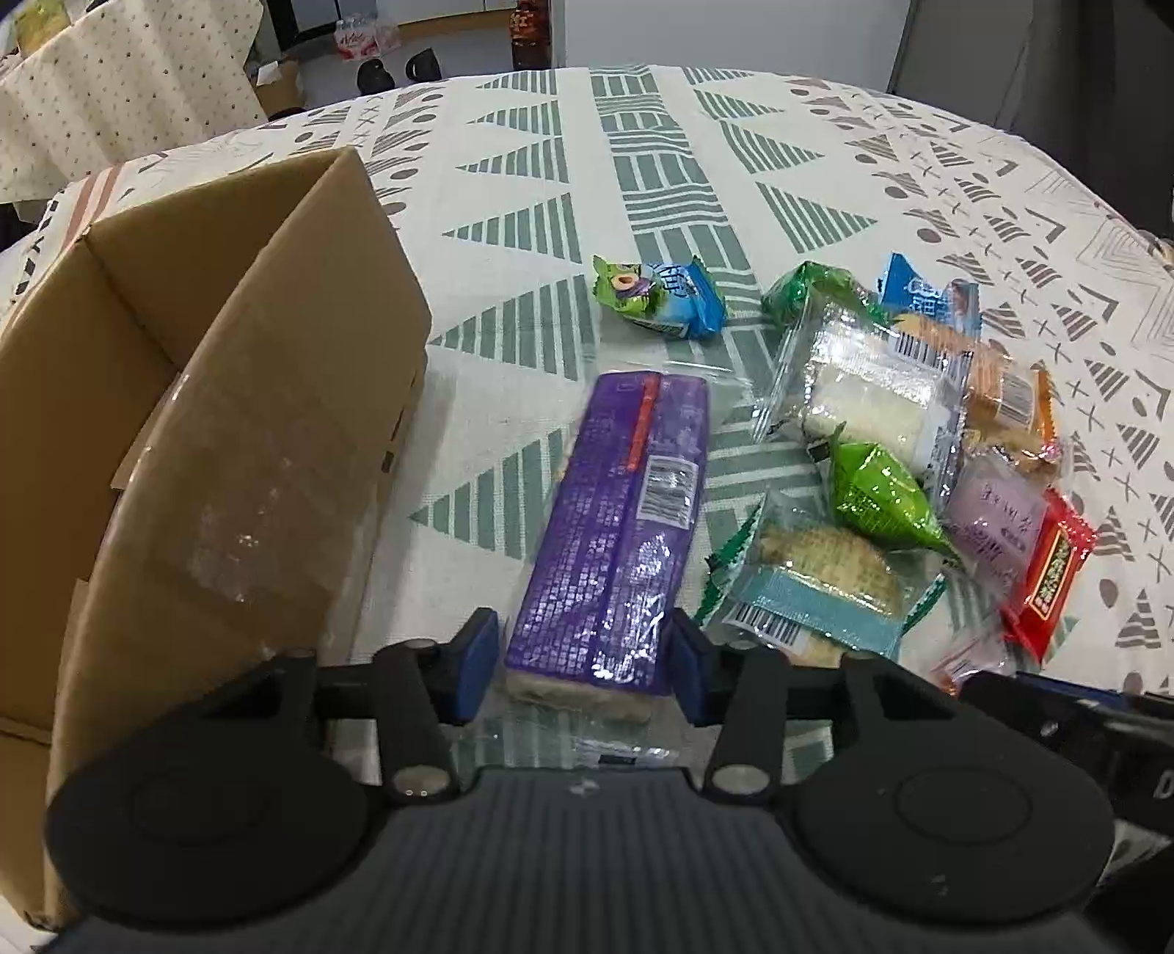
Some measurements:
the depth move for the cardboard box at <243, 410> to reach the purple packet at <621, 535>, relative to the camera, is farther
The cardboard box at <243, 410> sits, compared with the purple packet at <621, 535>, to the left in the photo.
